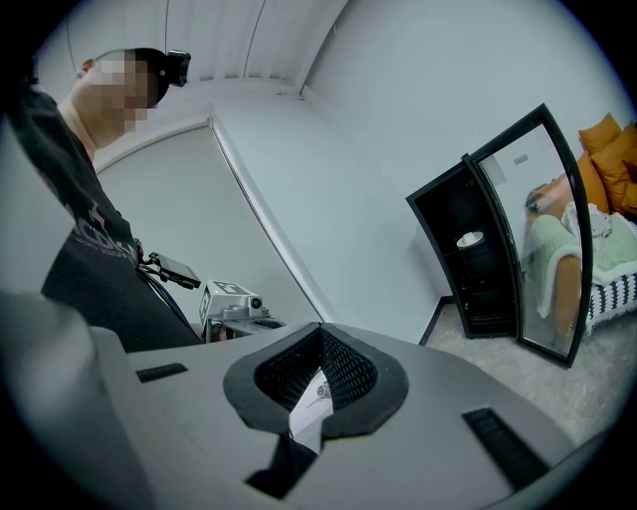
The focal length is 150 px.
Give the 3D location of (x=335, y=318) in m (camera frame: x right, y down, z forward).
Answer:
(0.082, 0.339, 0.714)

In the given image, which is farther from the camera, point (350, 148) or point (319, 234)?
point (350, 148)

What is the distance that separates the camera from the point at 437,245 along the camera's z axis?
66.3 centimetres

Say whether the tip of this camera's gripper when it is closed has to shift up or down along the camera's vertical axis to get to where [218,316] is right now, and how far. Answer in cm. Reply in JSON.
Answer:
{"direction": "down", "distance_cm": 3.4}

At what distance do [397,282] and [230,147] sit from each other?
4.653 feet

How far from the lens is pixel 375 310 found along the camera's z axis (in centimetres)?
81.7

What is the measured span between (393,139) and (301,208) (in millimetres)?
954

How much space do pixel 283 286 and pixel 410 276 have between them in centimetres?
90.4

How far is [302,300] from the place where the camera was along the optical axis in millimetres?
790

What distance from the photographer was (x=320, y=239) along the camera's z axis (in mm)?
797

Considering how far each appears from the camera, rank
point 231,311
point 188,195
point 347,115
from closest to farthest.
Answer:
point 231,311 → point 188,195 → point 347,115

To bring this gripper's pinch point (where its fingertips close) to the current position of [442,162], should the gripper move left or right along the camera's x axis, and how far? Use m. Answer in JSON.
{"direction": "right", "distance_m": 0.863}

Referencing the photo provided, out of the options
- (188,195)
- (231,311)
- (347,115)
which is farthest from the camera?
(347,115)

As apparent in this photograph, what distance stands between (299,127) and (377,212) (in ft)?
3.087

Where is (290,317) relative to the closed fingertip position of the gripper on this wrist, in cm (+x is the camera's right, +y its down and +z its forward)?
(-14.7, 29.5, 63.5)

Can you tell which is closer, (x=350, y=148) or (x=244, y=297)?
(x=244, y=297)

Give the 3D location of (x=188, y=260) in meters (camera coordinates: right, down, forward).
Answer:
(-0.671, 0.049, 0.625)

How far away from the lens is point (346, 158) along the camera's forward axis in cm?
111.4

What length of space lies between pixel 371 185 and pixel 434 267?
85.9cm

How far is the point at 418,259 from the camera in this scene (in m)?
1.104

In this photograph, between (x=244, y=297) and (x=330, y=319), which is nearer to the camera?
(x=244, y=297)

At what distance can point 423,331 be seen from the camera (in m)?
0.937

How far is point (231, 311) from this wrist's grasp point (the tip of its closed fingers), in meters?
0.132

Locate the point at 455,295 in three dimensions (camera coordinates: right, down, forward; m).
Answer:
(0.771, 0.252, 0.661)

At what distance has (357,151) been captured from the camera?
121.9 centimetres

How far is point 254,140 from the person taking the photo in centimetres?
80.9

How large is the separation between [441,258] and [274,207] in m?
0.922
